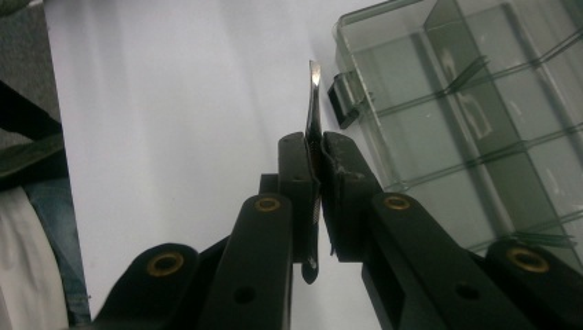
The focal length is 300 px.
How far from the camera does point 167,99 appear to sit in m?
0.208

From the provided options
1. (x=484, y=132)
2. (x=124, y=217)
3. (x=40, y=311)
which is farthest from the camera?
(x=40, y=311)

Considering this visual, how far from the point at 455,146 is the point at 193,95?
17.6 centimetres

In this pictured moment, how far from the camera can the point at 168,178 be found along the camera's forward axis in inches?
7.84

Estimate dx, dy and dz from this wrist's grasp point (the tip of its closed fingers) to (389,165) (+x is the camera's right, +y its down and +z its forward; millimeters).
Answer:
(41, -6, 38)

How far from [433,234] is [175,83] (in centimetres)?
19.8

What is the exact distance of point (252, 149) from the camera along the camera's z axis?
19.7 cm

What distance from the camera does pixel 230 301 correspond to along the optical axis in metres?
0.045

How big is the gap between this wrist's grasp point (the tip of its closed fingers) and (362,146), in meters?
0.088

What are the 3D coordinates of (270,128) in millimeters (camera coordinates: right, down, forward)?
(-14, -24, 199)

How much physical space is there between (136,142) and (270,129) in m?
0.093

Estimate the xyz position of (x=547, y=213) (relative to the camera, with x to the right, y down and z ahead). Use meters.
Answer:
(0.126, 0.024, 0.145)

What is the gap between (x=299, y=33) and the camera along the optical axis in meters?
0.208

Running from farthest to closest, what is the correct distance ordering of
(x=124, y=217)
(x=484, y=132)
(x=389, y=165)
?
(x=124, y=217), (x=484, y=132), (x=389, y=165)

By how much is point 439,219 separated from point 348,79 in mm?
101

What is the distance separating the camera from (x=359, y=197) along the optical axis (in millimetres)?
77

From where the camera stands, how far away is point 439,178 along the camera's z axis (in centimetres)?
18.5

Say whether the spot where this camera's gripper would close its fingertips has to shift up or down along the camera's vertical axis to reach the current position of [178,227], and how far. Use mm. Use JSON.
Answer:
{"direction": "down", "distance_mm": 34}

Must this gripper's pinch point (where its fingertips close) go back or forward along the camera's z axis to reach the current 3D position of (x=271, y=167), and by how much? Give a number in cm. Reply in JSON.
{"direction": "forward", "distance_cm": 8.2}

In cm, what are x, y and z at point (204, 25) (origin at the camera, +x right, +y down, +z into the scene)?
(-6.3, -10.1, 21.5)

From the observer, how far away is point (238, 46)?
0.210 metres

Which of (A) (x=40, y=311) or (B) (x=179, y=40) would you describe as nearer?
(B) (x=179, y=40)

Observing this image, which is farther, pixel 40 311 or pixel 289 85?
pixel 40 311

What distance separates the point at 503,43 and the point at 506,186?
98mm

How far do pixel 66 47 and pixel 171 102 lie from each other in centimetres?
9.5

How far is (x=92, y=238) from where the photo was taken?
198 millimetres

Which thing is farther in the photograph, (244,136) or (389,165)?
(244,136)
